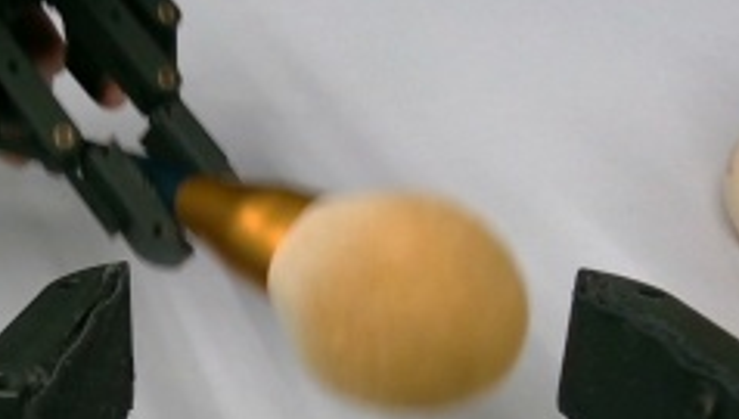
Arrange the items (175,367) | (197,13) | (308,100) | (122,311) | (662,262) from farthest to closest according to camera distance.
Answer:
(197,13) → (308,100) → (662,262) → (175,367) → (122,311)

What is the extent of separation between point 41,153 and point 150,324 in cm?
10.2

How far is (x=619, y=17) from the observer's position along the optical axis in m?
0.369

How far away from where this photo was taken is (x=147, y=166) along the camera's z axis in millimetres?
191

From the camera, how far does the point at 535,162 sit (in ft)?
0.993

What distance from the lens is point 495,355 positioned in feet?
0.442

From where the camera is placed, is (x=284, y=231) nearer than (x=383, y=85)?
Yes

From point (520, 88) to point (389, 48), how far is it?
0.073m

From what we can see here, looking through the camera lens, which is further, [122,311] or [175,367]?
[175,367]

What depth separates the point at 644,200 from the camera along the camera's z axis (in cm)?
28.6

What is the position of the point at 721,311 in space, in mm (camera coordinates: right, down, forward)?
(121, 36, 249)

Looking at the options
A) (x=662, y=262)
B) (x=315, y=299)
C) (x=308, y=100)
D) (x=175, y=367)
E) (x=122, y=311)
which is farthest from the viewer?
(x=308, y=100)

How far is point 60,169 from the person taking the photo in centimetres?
17.6

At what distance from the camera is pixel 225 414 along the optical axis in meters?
0.230

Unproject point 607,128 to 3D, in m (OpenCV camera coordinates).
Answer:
(0.102, -0.035, 0.314)

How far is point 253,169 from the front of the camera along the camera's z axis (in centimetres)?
31.1

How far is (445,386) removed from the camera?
0.434ft

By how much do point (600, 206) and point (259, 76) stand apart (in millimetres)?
181

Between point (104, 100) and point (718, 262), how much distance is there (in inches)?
9.08

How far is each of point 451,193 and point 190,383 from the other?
0.133 m

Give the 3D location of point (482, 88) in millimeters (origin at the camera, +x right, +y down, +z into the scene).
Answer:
(53, -57, 339)

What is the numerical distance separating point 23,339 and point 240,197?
0.094m

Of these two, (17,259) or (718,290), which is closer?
(718,290)
